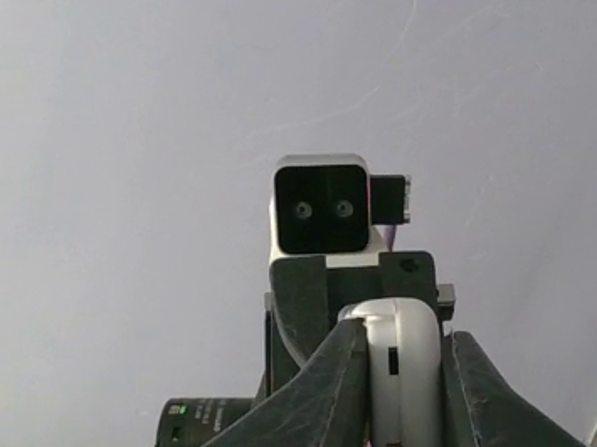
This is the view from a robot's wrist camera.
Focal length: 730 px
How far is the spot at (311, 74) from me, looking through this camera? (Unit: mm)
681 millimetres from the camera.
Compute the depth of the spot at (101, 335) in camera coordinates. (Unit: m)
0.711 metres from the camera.
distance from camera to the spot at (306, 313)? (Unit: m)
I'd say 0.264 metres.
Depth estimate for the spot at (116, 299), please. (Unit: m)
About 0.708 metres from the camera.
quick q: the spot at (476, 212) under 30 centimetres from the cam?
nope
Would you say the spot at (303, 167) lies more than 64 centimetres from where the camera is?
nope
